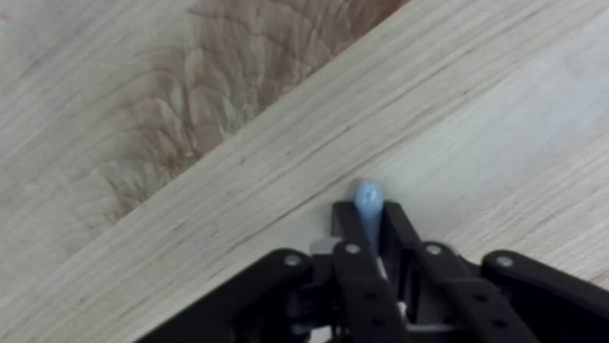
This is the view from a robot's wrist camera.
The point at (x=427, y=243) or the point at (x=368, y=193): which one is farther away from the camera?
The point at (x=368, y=193)

Checking: how far is the point at (x=92, y=248) from my camera right now (millimeters)?
Around 169 mm

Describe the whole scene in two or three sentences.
A black gripper reaches in from the bottom of the photo, with a slim, pale blue object with a rounded end between its fingers. Behind it is a light surface with a wood grain running diagonally, and a patch of darker brown grain towards the upper left. The picture is somewhat blurry.

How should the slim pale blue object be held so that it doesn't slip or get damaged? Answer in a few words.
Gently, with even pressure on both sides

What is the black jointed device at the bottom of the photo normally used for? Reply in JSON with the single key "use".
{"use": "grasping and holding objects"}

